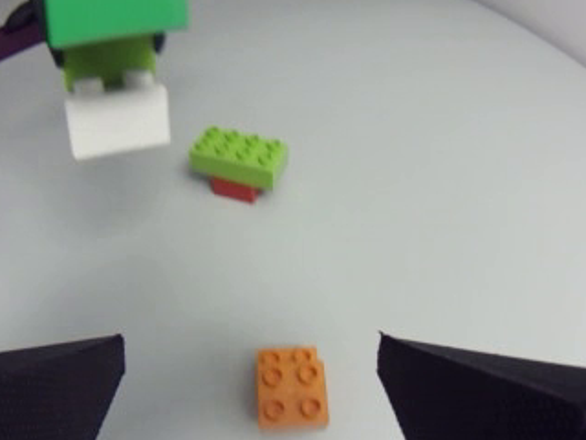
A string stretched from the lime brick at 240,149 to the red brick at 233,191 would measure 35 millimetres.
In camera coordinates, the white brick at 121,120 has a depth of 116 millimetres.
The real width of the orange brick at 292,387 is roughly 31 millimetres.
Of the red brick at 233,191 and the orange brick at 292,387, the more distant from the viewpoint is the red brick.
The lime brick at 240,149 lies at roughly 281 millimetres from the camera.
